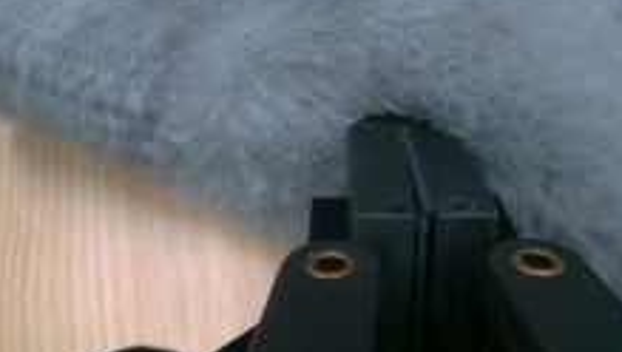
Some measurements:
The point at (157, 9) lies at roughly 12.2 centimetres from the camera.
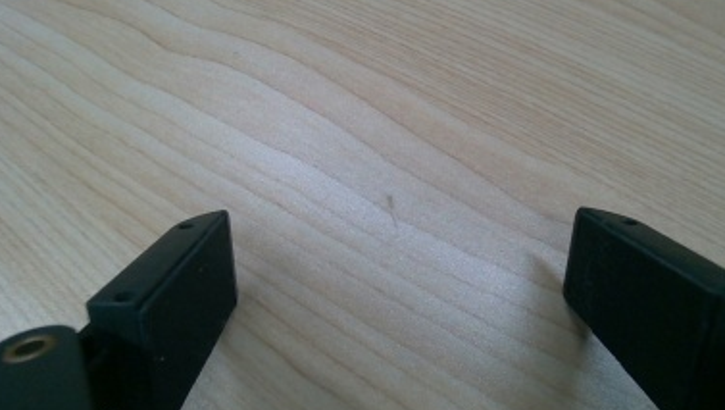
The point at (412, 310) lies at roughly 10.0 centimetres from the camera.
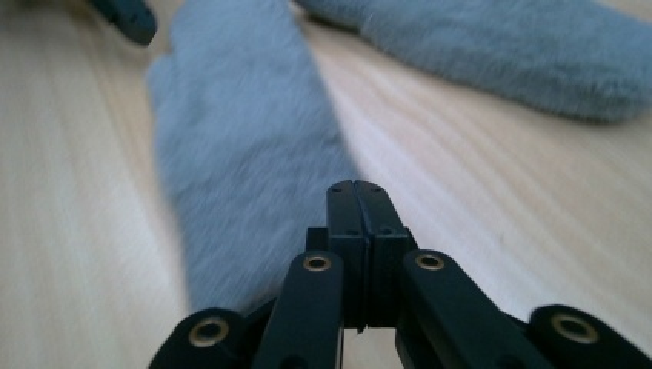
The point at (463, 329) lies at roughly 5.1 centimetres from the camera.
